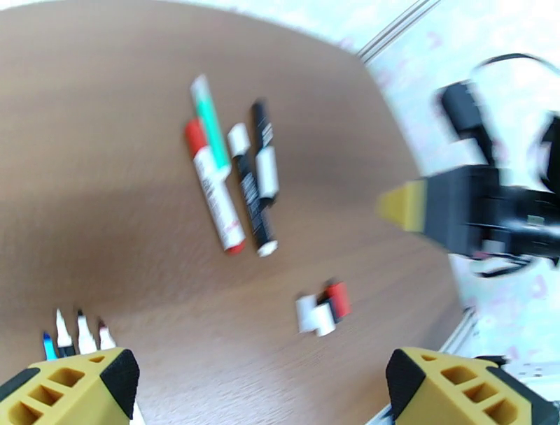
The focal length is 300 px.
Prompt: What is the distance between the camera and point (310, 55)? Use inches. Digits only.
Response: 20

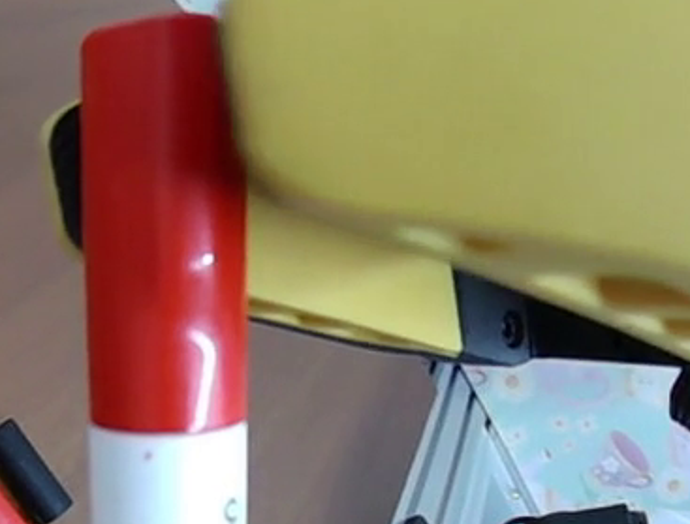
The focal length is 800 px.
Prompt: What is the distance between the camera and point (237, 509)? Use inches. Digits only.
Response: 3

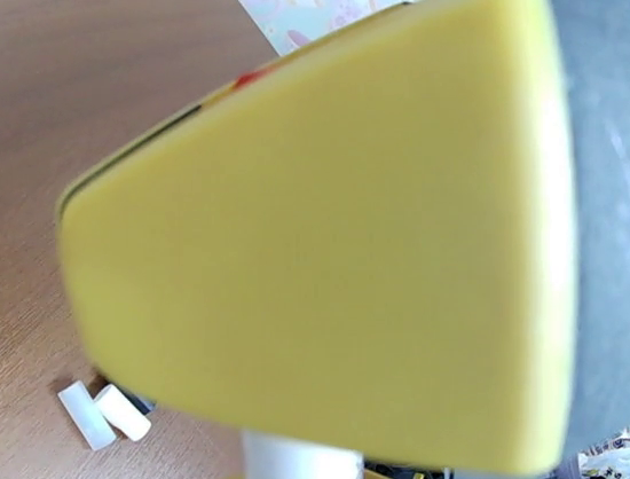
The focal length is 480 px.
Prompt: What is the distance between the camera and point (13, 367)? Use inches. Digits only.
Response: 8

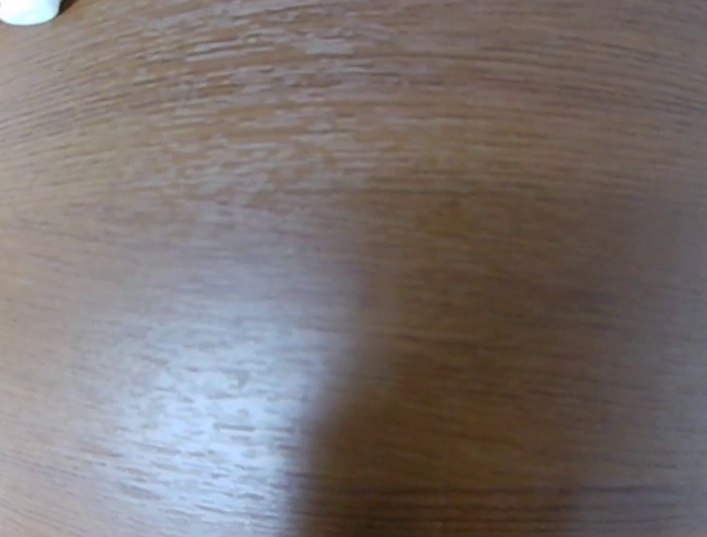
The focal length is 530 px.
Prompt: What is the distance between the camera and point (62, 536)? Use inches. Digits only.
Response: 4

